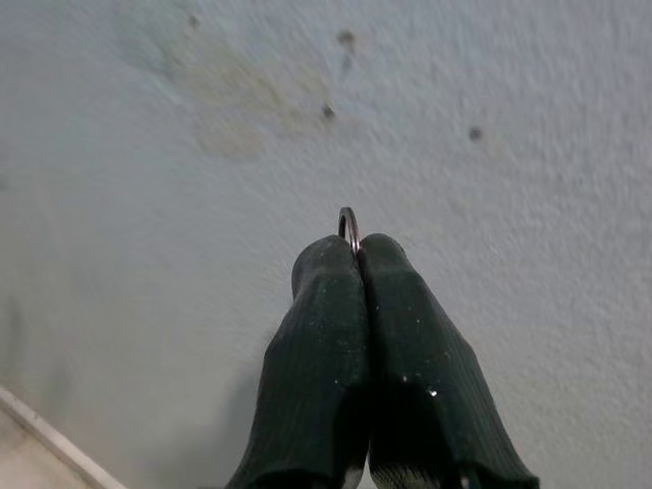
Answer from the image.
Could you estimate how far the point at (393, 472) is from the camera? Measure in m. Roughly is fine. Leave out the unit. Answer: 0.06
which is deeper the point at (545, 279) or the point at (389, 373) Answer: point at (545, 279)
Camera distance of the point at (620, 423)? Measure in m. Roughly is fine. Leave out the unit. Answer: 0.15
closer to camera: the point at (140, 86) or the point at (592, 173)? Answer: point at (592, 173)
What's the camera's distance to the point at (597, 195)? Measure in m. Roughly is fine. Leave out the unit. Answer: 0.12
How far do you reckon the point at (592, 173) is from the point at (140, 86)? Measure in m. Roughly is fine. Leave out the unit. Answer: 0.19
